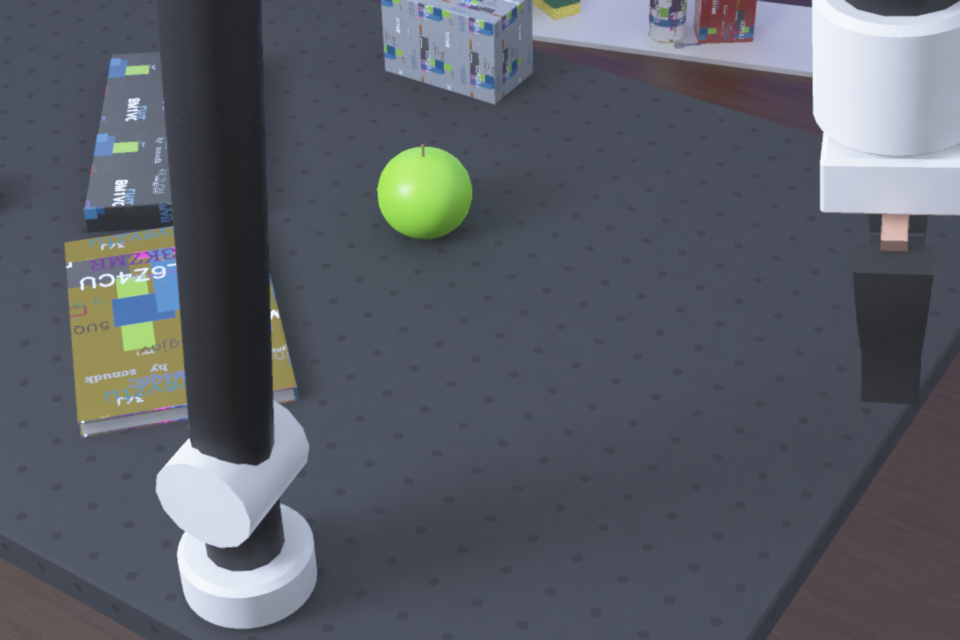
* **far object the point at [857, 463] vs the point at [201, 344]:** point at [857, 463]
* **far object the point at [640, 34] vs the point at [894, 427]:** point at [640, 34]
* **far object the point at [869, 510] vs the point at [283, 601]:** point at [869, 510]
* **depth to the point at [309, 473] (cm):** 109.4
